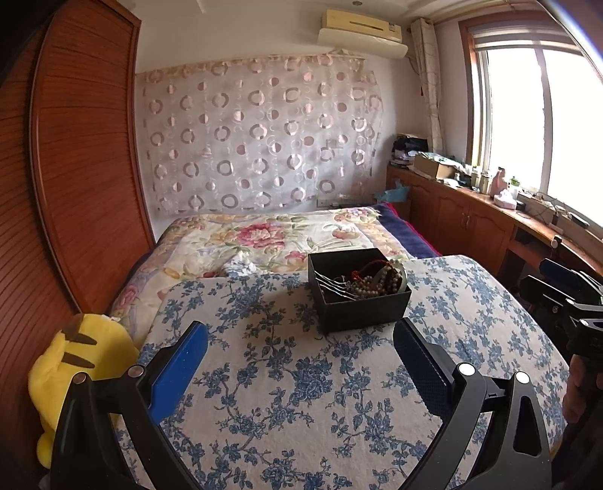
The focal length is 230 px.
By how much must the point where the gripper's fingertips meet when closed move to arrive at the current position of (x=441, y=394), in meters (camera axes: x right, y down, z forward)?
(0.050, 0.014, -0.071)

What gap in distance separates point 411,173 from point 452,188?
534 mm

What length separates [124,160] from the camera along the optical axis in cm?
84.6

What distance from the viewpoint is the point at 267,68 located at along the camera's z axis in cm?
153.1

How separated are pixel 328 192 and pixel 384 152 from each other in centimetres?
74.2

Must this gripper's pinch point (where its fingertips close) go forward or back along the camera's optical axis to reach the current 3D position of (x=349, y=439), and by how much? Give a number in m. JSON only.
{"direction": "forward", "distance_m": 0.048}

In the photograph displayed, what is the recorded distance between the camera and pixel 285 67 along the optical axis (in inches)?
61.14

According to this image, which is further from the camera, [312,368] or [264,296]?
[264,296]

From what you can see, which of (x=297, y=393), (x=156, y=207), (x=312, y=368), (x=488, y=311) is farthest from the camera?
(x=156, y=207)

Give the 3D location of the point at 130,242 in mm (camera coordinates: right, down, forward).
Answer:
(-867, -71, 945)

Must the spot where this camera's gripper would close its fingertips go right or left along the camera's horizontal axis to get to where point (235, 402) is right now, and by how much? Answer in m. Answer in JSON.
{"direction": "left", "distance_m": 0.075}

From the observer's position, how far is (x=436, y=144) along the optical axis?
1739 mm

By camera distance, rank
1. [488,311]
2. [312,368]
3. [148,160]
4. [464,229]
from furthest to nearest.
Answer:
[148,160] > [464,229] > [488,311] > [312,368]

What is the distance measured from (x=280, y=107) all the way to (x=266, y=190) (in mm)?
799

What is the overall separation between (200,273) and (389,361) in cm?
85.9

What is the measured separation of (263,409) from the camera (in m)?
0.213

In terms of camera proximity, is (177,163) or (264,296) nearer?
(264,296)

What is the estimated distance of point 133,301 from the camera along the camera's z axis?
0.643 m

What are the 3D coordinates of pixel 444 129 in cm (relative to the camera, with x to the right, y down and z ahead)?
(138.3, -122.6, 166.5)

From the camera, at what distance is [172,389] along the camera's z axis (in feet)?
0.225

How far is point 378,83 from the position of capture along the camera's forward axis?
1718mm

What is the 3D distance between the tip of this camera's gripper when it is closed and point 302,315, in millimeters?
219

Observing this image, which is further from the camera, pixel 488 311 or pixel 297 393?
pixel 488 311

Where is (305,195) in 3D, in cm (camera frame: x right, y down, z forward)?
(4.5, -59.6, 220.0)

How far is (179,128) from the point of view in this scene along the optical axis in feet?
5.394

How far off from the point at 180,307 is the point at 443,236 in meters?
1.774

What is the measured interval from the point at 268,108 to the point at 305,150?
524 mm
